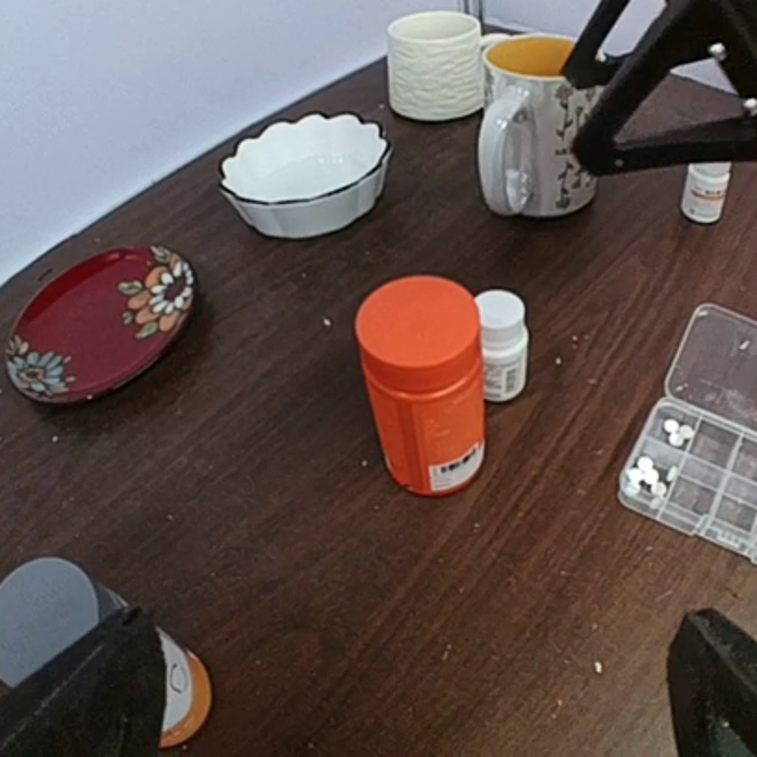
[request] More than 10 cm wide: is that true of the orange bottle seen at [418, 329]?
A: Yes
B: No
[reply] B
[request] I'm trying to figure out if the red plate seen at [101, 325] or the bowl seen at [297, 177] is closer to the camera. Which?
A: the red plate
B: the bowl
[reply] A
